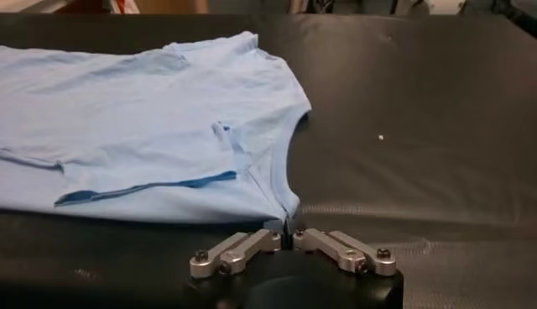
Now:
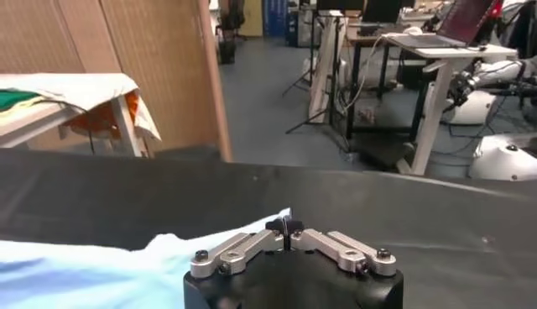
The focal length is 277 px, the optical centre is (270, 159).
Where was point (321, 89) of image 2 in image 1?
out of view
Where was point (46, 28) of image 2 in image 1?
out of view
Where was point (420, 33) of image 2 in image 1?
out of view
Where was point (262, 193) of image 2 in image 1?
[253, 26]
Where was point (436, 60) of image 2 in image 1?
out of view
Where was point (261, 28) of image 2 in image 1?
out of view
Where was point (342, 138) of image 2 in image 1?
hidden
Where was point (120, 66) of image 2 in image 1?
out of view
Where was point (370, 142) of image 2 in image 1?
hidden
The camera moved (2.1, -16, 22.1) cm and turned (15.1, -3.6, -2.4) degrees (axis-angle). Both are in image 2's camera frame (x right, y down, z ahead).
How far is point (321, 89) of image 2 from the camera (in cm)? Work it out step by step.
Match in image 1: out of view, so can't triangulate
Estimated depth ~ 226.0 cm
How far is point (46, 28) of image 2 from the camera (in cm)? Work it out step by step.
Match in image 1: out of view, so can't triangulate
Estimated depth ~ 170.9 cm
